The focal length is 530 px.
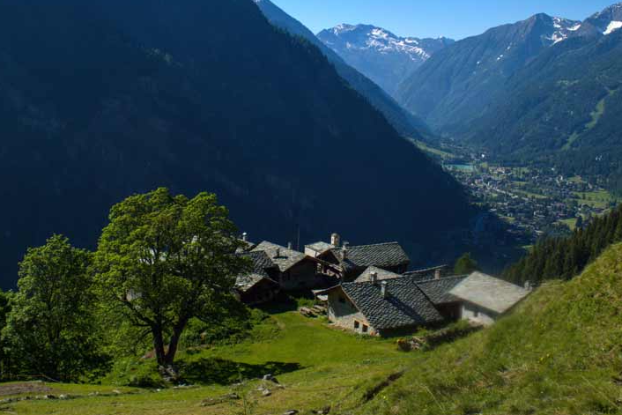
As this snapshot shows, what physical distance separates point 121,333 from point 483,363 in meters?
30.3

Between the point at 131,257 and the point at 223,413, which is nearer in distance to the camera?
the point at 223,413

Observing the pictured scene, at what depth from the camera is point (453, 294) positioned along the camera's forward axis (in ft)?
184

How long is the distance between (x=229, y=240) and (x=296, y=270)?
1163 inches

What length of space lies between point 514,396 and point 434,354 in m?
6.71

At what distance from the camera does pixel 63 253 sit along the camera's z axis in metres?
44.2

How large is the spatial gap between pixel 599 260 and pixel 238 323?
126 ft

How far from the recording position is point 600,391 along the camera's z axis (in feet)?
52.0

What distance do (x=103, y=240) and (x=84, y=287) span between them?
5686 millimetres

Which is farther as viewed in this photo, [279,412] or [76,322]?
[76,322]

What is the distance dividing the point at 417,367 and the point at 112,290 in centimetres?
2601

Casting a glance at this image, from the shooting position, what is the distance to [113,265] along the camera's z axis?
3991 cm

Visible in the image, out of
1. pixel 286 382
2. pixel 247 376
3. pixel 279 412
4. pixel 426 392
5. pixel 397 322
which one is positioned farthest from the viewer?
pixel 397 322

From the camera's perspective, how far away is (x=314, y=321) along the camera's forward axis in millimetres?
60955

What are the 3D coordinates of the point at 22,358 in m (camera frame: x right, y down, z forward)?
(-24.51, 12.79, 43.83)

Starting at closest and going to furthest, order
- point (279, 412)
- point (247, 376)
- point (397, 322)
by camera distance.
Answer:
point (279, 412), point (247, 376), point (397, 322)

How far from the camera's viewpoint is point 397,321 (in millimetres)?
53757

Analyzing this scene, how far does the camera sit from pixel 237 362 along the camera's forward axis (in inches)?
1810

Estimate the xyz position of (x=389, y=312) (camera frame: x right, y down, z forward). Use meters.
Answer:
(7.58, 10.37, 54.47)

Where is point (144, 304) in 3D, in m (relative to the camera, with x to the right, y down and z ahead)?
(-13.06, 7.54, 40.78)

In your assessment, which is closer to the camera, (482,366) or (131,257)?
(482,366)

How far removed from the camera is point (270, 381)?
1328 inches

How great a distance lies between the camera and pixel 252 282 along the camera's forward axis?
66.4 metres
